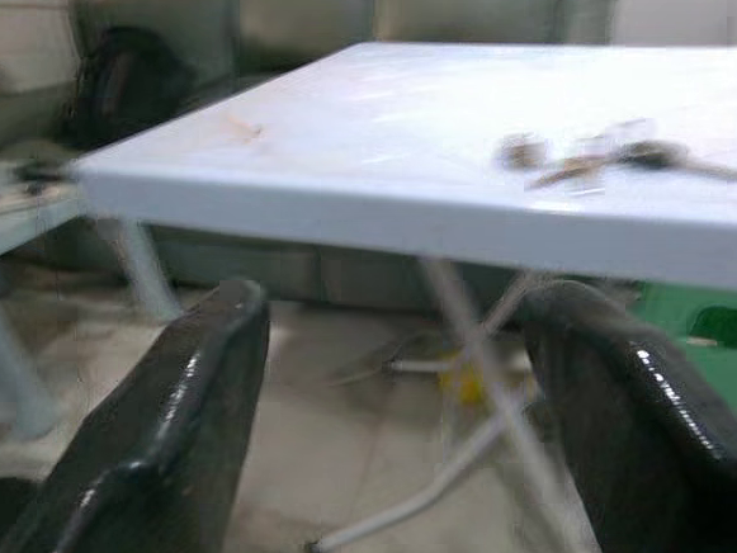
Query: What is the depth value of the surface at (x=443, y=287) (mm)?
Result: About 597 mm from the camera.
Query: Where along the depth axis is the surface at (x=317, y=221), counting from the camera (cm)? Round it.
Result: About 38 cm from the camera.
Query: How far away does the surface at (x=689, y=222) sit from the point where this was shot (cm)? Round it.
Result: 30 cm or so.
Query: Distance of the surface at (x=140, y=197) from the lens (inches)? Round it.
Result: Close to 16 in.
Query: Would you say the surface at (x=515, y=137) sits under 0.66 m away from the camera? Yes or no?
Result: yes
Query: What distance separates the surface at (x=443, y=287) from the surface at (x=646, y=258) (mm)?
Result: I'd say 297 mm.
